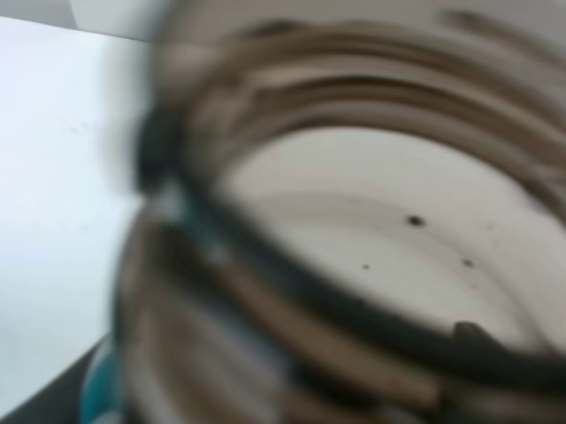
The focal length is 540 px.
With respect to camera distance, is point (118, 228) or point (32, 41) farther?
point (32, 41)

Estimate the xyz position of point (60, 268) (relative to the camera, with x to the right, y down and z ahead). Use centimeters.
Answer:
(-11.7, 2.9, 28.2)

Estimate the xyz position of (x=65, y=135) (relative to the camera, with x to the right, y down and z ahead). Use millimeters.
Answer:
(-138, -49, 343)

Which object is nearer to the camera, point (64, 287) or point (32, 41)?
point (64, 287)

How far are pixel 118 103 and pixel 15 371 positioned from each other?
19.0 cm

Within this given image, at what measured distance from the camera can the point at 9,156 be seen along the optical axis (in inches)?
12.91

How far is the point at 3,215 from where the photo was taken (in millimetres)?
300

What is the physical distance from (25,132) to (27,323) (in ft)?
0.452

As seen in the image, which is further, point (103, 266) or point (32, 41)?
point (32, 41)

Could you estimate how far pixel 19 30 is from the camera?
40.9cm

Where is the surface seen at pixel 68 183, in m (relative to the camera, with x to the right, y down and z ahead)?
(-0.127, -0.018, 0.319)

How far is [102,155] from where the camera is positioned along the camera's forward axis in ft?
1.100

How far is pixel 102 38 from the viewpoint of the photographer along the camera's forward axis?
1.352 feet

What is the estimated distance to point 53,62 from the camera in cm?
38.8

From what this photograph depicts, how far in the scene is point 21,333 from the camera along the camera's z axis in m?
0.258

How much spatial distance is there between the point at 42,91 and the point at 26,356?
0.636ft

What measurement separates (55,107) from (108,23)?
0.113m

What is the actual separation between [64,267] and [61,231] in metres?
0.024

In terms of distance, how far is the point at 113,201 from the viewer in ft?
1.028

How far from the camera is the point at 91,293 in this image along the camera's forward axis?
274 millimetres

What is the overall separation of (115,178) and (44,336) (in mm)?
104
